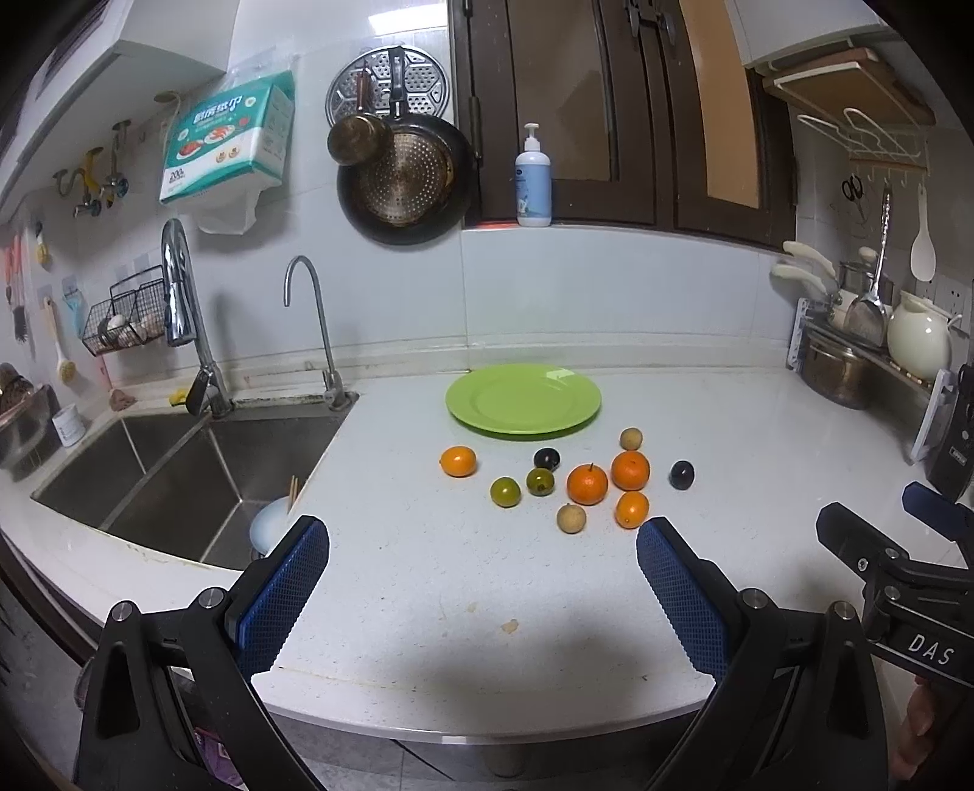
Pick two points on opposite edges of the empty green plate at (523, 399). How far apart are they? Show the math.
Actual size ≈ 21.7 cm
Edges: (445, 400), (601, 400)
Size in pixels = 601 - 445 = 156 px
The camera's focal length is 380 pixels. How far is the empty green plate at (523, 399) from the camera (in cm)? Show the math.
Distance = focal length × actual size / size in pixels = 380 × 21.7 / 156 = 52.9 cm
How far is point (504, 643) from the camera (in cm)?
22.4
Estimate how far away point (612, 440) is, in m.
0.443
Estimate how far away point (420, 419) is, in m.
0.516
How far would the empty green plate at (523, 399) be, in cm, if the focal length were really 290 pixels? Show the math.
Distance = focal length × actual size / size in pixels = 290 × 21.7 / 156 = 40.3 cm
